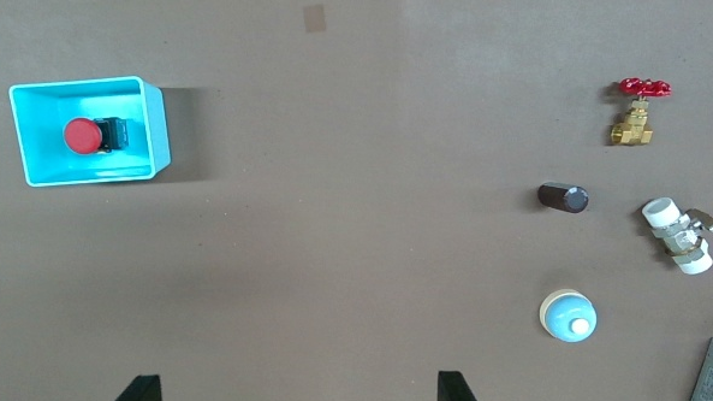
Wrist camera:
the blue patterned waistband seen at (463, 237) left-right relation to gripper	Not in frame
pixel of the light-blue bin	(154, 130)
